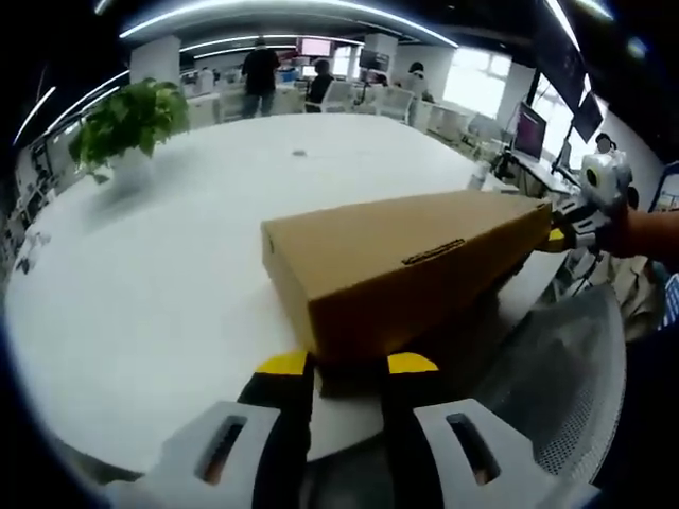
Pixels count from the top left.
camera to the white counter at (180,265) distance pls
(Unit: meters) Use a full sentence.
The white counter at (180,265) is at a depth of 0.25 m.
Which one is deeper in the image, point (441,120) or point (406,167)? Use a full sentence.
Of point (406,167) and point (441,120), the one farther from the camera is point (441,120).
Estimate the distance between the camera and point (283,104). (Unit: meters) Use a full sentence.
The scene depth at point (283,104) is 2.43 m.
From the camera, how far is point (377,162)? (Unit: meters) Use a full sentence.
The distance from the camera to point (377,162) is 0.57 m.
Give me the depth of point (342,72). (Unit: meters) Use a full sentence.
Relative to the camera, point (342,72) sits at a depth of 4.41 m.
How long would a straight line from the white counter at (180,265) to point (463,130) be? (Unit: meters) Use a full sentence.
distance from the white counter at (180,265) to point (463,130) is roughly 5.06 m
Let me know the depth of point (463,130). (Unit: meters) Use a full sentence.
Point (463,130) has a depth from the camera of 3.72 m.
